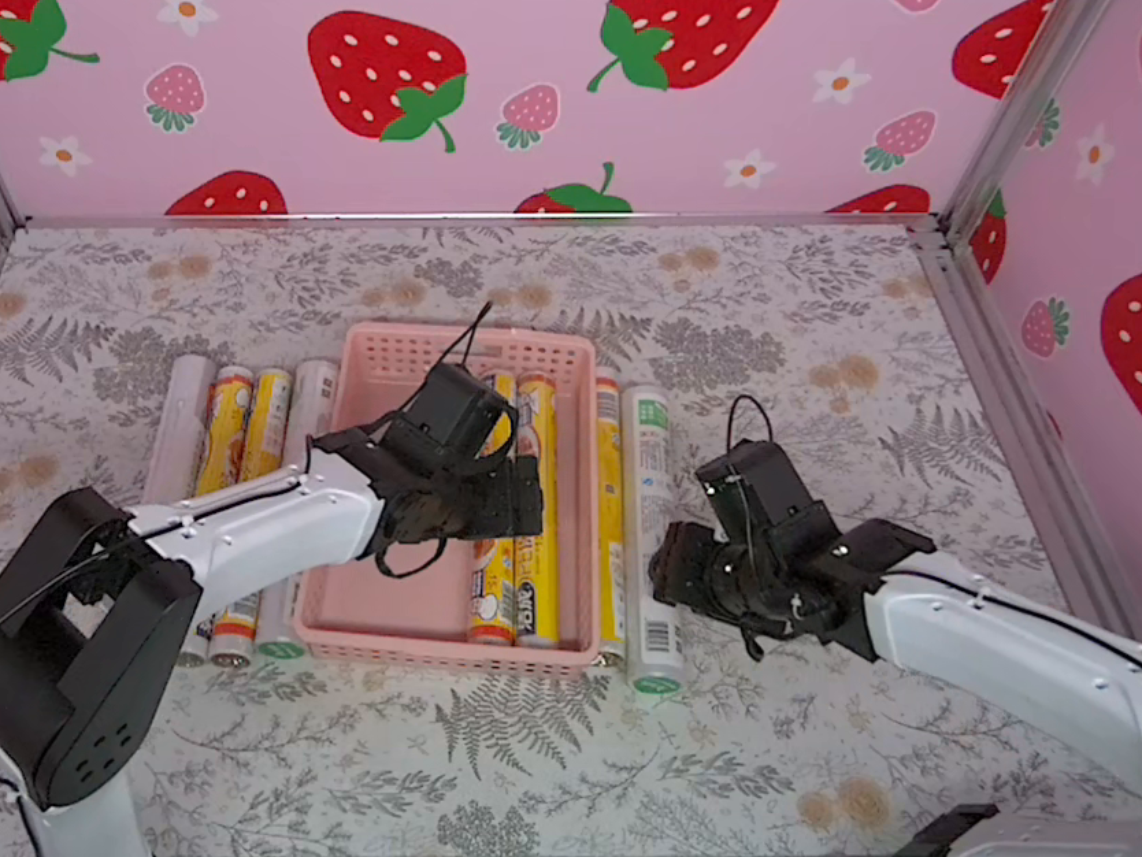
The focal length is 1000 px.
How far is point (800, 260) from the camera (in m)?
1.208
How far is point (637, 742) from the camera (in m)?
0.850
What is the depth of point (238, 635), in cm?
87.6
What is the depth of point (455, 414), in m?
0.717
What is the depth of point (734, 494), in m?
0.709
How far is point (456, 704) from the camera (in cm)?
86.7
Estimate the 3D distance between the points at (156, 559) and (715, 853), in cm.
55.7
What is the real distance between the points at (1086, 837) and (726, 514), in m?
0.267
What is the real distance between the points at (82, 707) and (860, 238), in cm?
106.7
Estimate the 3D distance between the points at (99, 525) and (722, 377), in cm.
76.9
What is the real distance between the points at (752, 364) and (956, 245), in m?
0.382
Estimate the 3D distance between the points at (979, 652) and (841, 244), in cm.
75.9
